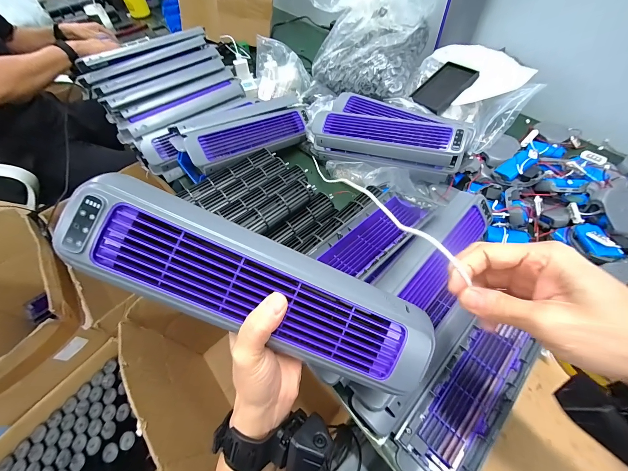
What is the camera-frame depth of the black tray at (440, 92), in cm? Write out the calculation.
Opposite edges: (424, 106), (465, 67)
True span parallel to the image plane ~ 13.8 cm
Span in pixels = sqrt((465 - 424)**2 + (106 - 67)**2) = 57 px
Focal length ~ 270 px
Depth = focal length * true span / span in pixels = 270 * 13.8 / 57 = 65.4 cm
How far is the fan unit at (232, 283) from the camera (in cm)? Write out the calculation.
Opposite edges: (65, 206), (433, 354)
True span parallel to the image plane ~ 34.7 cm
Span in pixels = sqrt((433 - 65)**2 + (354 - 206)**2) = 397 px
Depth = focal length * true span / span in pixels = 270 * 34.7 / 397 = 23.6 cm
